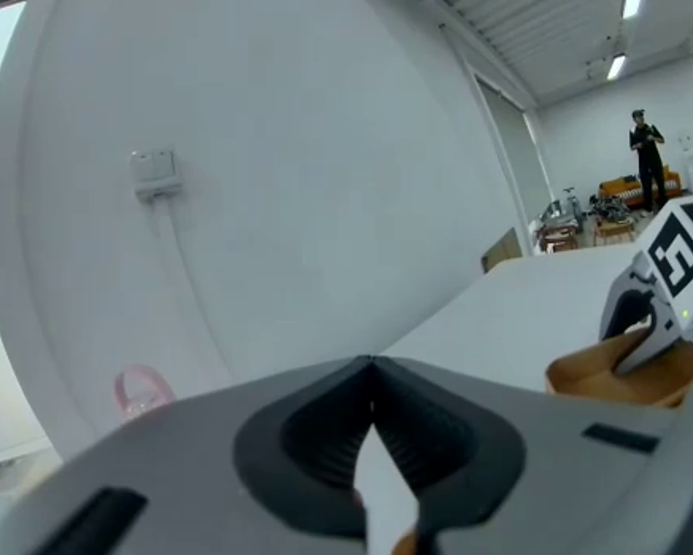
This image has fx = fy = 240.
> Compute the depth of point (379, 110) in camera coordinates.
2 ft from the camera.
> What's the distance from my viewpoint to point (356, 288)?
2 ft.
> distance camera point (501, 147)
Close to 4 ft.
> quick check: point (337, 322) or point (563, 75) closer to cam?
Closer: point (337, 322)
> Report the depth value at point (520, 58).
The depth is 6 ft.
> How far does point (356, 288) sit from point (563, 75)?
Close to 17 ft.
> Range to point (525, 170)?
That's 8 ft.
